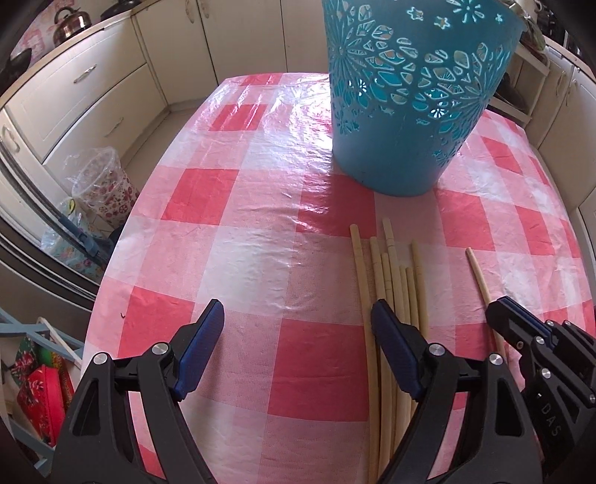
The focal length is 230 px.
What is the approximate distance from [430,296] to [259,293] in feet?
0.354

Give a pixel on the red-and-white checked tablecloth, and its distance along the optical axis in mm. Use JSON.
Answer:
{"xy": [242, 231], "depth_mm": 154}

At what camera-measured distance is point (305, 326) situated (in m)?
0.122

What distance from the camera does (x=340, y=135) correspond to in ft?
0.504

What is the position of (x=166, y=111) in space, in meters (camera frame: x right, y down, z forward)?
(-0.783, -0.789, 1.053)

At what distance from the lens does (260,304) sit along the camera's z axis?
0.129 meters

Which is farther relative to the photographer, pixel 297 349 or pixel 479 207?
pixel 479 207

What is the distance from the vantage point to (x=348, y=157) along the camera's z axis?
161 mm

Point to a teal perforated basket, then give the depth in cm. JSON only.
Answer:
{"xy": [414, 97], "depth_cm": 8.6}

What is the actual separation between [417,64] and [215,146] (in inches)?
7.35

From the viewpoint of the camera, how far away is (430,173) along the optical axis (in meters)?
0.139

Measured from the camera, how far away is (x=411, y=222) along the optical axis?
5.99 inches

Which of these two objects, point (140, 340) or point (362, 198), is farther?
point (362, 198)

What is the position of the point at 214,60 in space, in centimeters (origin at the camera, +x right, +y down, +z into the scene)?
(-39.8, -88.7, 80.5)

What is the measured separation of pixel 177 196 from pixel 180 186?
1.2 cm

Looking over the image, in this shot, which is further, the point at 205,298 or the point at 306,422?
the point at 205,298

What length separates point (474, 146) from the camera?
0.194 metres

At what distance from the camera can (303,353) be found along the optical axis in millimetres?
115

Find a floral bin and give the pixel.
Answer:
(101, 186)

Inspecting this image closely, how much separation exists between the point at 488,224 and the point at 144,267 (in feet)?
0.919
